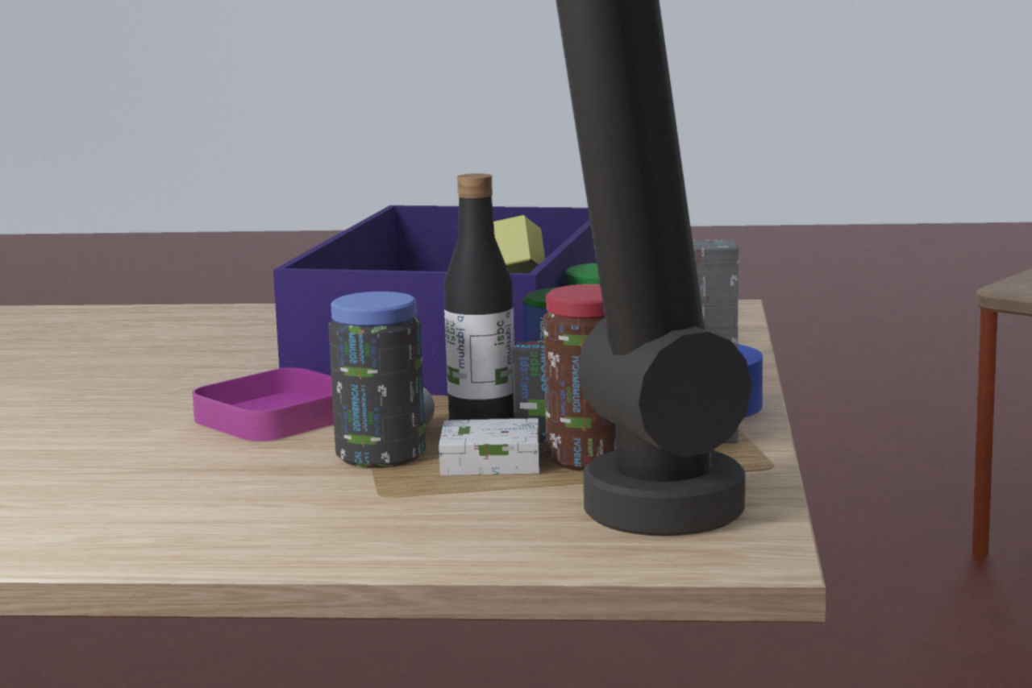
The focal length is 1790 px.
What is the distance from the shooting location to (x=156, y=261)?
5854 millimetres

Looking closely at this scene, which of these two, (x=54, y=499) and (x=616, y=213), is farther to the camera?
(x=54, y=499)

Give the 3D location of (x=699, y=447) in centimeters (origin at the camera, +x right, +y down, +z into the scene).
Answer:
(13.5, 7.7, 132.1)

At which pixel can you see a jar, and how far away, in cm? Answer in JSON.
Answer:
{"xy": [376, 379], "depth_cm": 147.7}

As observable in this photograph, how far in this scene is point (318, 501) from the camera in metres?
1.424

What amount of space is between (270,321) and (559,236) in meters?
0.345

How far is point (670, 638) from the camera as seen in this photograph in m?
2.749

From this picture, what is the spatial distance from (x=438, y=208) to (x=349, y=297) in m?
0.568

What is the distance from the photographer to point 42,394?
176.8 centimetres

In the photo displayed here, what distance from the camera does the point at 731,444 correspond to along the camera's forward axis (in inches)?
60.63

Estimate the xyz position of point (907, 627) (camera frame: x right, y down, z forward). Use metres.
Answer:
(0.605, 0.438, 2.766)

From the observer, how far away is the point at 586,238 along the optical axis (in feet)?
6.241

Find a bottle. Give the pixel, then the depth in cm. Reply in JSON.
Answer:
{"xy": [478, 311], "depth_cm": 153.4}

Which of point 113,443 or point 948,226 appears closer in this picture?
point 113,443

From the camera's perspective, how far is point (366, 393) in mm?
1480

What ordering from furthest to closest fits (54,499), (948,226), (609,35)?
(948,226) → (54,499) → (609,35)

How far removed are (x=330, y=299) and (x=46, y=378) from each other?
12.97 inches

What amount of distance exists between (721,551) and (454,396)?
35.5 cm

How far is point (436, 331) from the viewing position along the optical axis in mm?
1704
